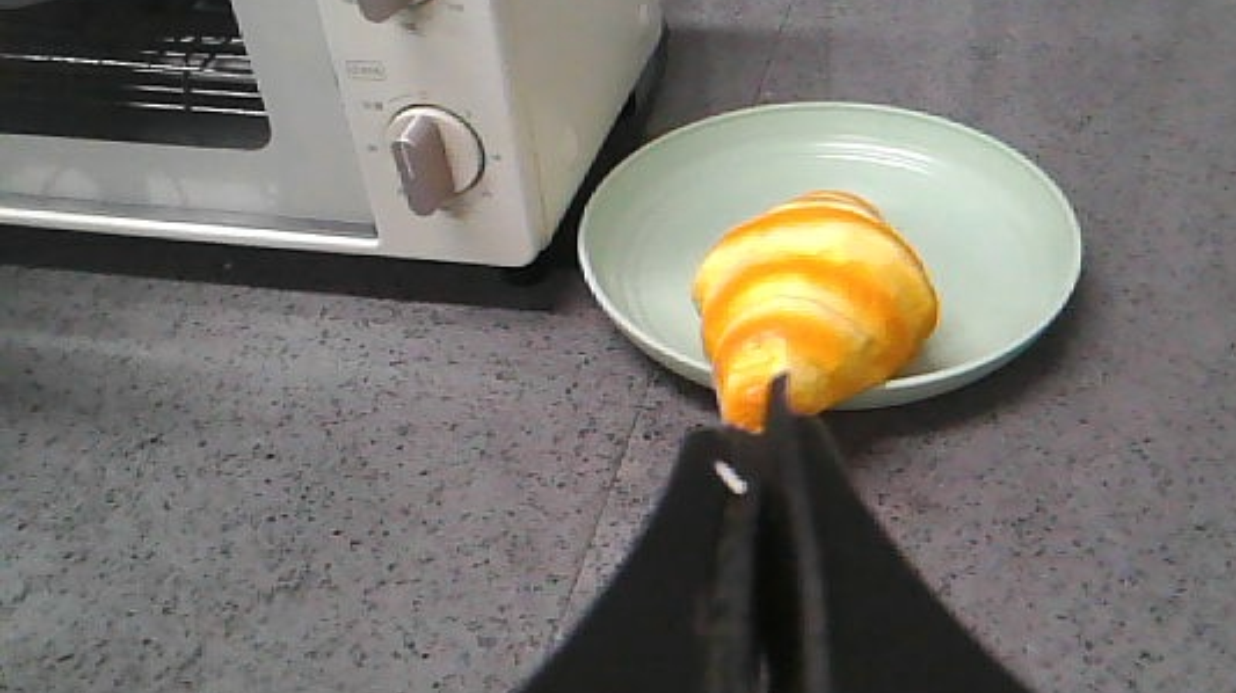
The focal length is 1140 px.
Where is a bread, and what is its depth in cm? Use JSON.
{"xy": [812, 290], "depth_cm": 35.6}
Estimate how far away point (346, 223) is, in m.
0.440
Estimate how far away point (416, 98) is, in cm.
39.6
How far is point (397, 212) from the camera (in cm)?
42.6
